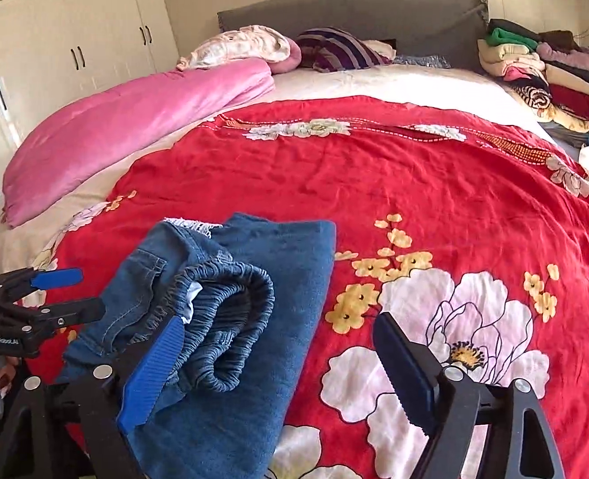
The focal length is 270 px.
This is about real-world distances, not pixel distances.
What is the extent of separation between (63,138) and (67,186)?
16.6cm

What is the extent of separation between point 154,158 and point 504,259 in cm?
52.8

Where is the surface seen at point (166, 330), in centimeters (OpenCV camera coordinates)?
(-4.7, 3.3, 8.9)

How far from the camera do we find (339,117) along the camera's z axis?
51.2 cm

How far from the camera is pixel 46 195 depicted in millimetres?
495

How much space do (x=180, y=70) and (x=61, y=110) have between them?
0.588 m

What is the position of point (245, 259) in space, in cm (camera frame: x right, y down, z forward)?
(-3.8, 1.5, 20.8)

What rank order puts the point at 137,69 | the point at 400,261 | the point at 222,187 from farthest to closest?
the point at 137,69 > the point at 222,187 > the point at 400,261

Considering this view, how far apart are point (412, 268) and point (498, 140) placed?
0.370 m

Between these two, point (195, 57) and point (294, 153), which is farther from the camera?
point (195, 57)

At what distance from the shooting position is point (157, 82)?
2.489 ft

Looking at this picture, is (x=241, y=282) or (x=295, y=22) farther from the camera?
(x=295, y=22)

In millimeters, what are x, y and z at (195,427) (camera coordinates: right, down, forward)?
(-59, 116, 133)

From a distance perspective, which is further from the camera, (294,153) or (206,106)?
(206,106)

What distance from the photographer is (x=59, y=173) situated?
51.5 centimetres

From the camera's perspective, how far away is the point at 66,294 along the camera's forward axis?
238 mm

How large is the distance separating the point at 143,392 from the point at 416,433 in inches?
5.56

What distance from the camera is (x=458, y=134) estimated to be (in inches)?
15.78

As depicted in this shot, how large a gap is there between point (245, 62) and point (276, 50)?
37.6 cm

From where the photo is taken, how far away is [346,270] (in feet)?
0.686

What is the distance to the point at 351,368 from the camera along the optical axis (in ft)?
0.511

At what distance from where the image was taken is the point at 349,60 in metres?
1.202

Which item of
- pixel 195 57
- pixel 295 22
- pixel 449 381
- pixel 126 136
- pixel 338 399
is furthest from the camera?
pixel 295 22
